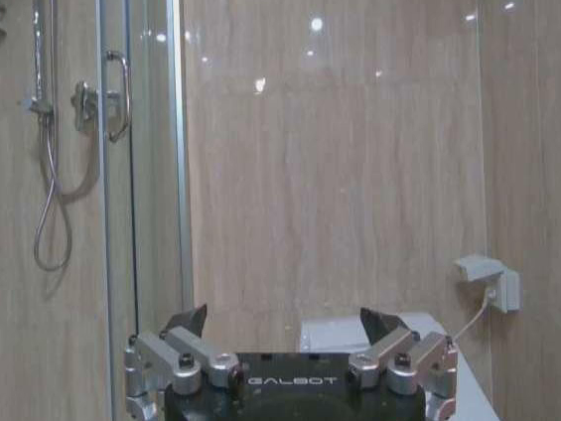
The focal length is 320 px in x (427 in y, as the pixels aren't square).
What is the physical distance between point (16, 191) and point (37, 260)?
21.1cm

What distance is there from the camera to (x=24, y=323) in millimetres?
1141

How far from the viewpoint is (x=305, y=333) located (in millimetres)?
980

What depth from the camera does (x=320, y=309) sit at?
1.16 metres

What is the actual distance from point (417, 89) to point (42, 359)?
1.52 meters

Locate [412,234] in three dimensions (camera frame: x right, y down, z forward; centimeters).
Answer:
(46.6, 6.5, 116.0)

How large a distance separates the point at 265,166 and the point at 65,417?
0.98 metres

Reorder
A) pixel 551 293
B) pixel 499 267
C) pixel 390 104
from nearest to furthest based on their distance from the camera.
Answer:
pixel 551 293, pixel 499 267, pixel 390 104

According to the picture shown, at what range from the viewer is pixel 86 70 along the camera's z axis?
45.99 inches

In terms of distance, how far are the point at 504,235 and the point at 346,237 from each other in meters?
0.51

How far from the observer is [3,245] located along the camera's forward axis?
115.3cm

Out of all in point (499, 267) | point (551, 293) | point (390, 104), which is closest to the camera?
point (551, 293)

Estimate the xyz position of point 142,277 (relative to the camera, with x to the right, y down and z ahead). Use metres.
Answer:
(-0.366, 0.133, 0.846)

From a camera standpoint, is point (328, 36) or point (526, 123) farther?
point (328, 36)

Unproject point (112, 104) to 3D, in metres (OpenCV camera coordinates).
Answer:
(-0.411, -0.193, 0.781)

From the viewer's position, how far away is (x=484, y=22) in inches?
44.92

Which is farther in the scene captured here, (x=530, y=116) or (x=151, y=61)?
(x=151, y=61)

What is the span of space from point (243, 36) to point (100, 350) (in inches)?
38.39

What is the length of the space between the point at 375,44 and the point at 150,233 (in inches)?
35.81

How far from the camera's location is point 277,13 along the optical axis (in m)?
1.18

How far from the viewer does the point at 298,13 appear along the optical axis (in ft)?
3.87

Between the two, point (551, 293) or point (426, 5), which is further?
point (426, 5)

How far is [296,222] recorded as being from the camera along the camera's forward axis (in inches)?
45.49
